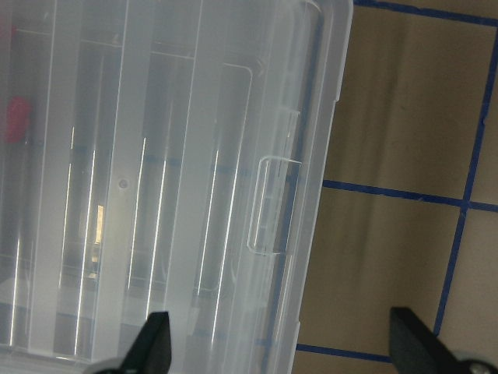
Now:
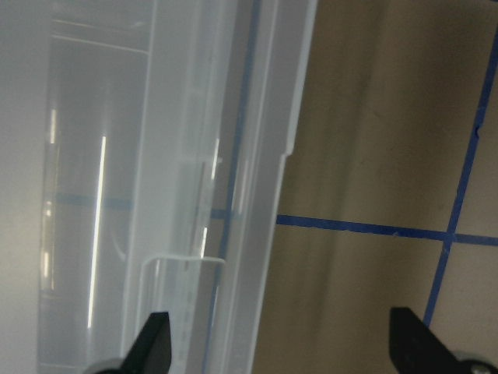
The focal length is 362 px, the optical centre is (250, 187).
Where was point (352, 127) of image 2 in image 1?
[384, 117]
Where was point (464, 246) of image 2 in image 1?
[477, 212]
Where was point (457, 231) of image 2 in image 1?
[471, 199]
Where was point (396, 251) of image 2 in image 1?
[421, 213]
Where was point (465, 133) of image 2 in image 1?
[473, 122]
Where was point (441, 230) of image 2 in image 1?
[458, 198]
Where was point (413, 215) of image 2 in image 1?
[434, 185]
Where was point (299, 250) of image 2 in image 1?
[345, 208]
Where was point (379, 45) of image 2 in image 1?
[403, 59]
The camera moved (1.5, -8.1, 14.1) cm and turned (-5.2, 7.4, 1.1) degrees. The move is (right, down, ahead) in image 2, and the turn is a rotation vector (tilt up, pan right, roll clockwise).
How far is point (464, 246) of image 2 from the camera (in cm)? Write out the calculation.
In image 1: (477, 212)
Lens distortion: small
Corrected for the turn = (477, 212) rotated by (5.2, -7.4, -1.1) degrees = (416, 175)
Shift in y = 175 - 246 = -71 px
Pixels from centre = 175 - 187 = -12 px
Depth = (focal length × move down - pixels from centre × move ahead) / shift = (362 × (-8.1) - (-12) × 14.1) / (-71) = (-2932.2 - (-169.2)) / (-71) = -2763 / (-71) = 38.9 cm
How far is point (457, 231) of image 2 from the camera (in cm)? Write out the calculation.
In image 1: (471, 199)
Lens distortion: small
Corrected for the turn = (471, 199) rotated by (5.2, -7.4, -1.1) degrees = (411, 163)
Shift in y = 163 - 231 = -68 px
Pixels from centre = 163 - 187 = -24 px
Depth = (focal length × move down - pixels from centre × move ahead) / shift = (362 × (-8.1) - (-24) × 14.1) / (-68) = (-2932.2 - (-338.4)) / (-68) = -2593.8 / (-68) = 38.1 cm
